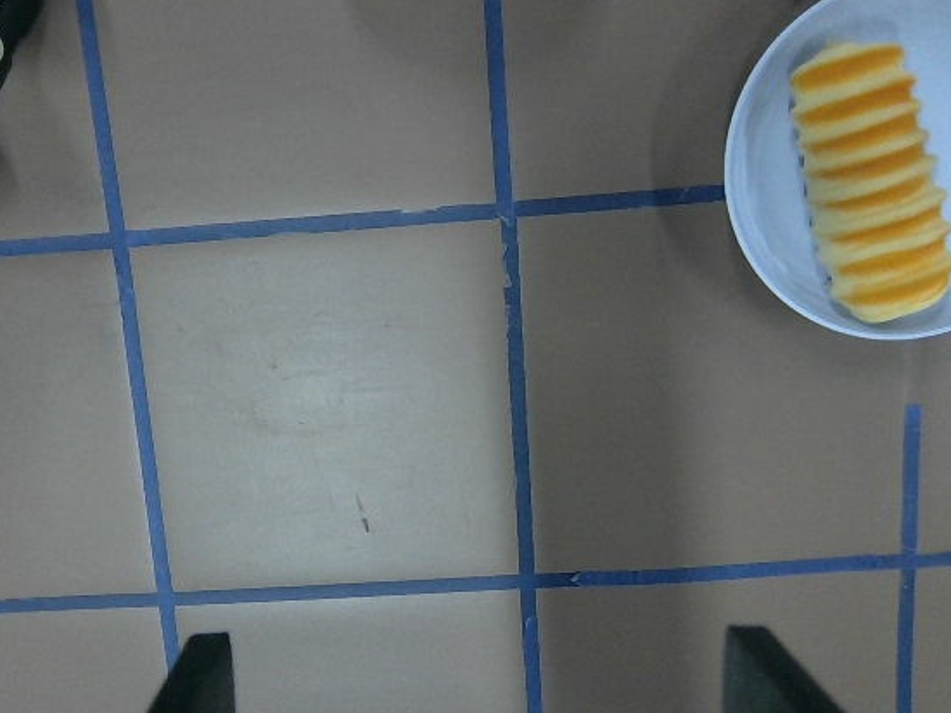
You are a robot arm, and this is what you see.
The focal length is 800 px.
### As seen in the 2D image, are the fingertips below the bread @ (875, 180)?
yes

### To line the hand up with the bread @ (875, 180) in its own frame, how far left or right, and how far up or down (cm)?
right by 23.4, then up by 12.1

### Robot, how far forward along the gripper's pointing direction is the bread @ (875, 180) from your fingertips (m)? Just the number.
0.286

